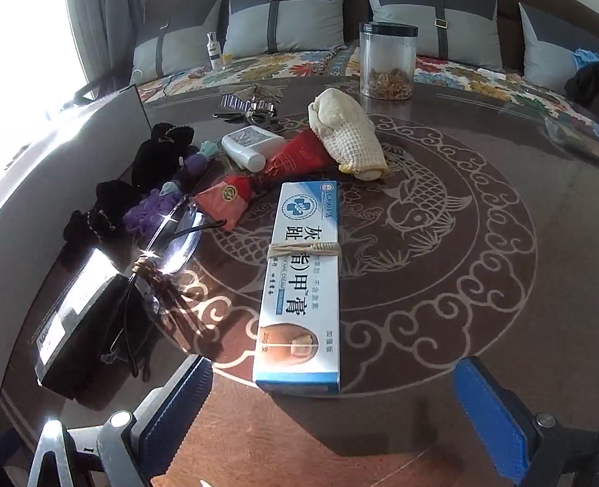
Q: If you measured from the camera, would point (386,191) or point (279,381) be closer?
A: point (279,381)
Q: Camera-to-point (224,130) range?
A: approx. 356 millimeters
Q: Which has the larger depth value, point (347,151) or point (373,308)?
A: point (347,151)
